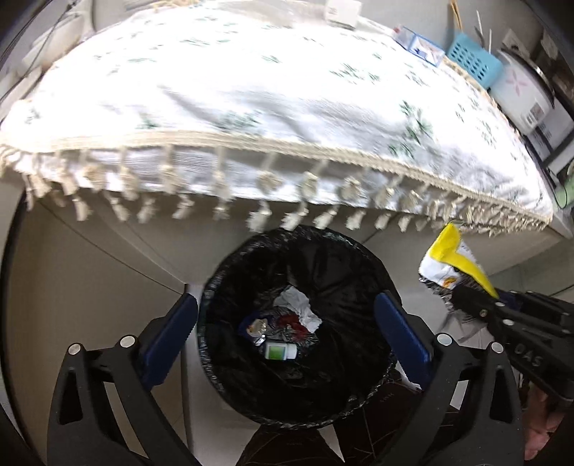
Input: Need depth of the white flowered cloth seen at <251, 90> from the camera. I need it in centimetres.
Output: It's roughly 9.8 cm from the lens.
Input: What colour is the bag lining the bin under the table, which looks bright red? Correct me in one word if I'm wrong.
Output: Black
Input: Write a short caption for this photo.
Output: A gripper holds a wrapper beside a lined waste bin under a table.
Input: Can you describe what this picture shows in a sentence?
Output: A cloth with a plant print and a tasselled fringe hangs over a table edge, with a lined bin holding a little rubbish below and a black gripper holding a yellow and white wrapper on the right.
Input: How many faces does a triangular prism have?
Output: A triangular prism has five faces.
